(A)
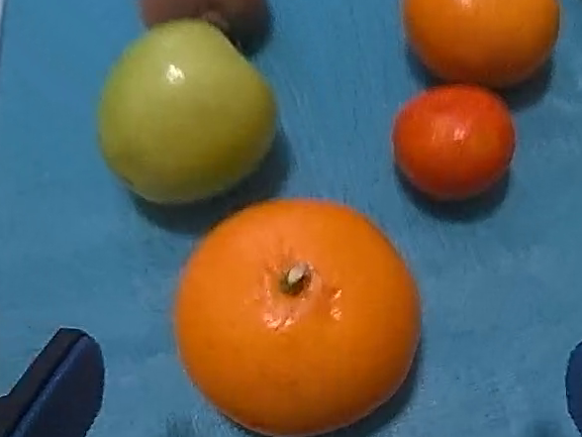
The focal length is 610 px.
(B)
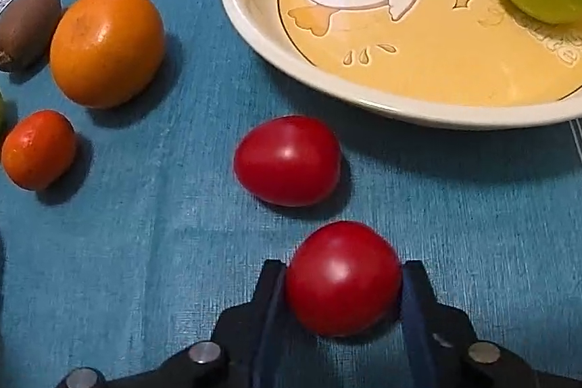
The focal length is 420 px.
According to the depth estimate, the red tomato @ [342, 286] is 10cm from the camera.
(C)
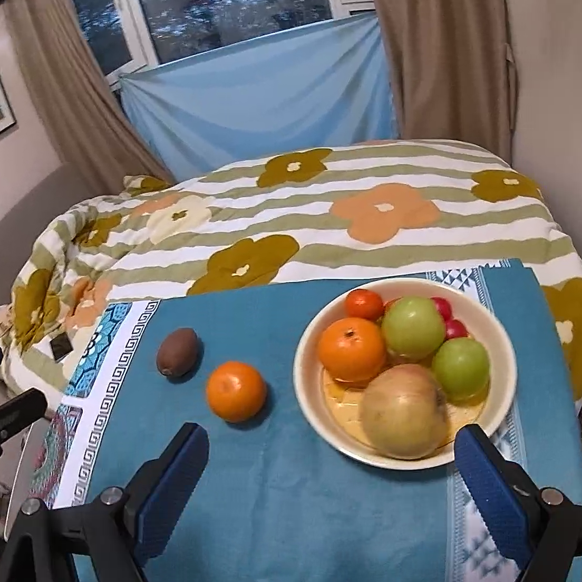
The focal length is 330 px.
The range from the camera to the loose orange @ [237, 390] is 28cm.
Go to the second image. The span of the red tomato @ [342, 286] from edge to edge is 3cm.
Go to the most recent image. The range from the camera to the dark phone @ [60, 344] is 75cm.
